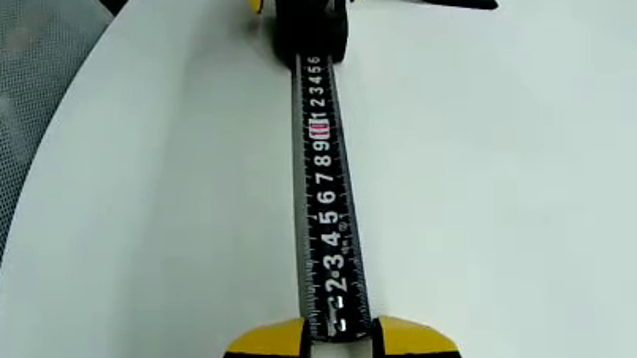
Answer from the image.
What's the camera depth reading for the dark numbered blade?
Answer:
roughly 12.3 cm
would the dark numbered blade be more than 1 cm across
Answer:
yes
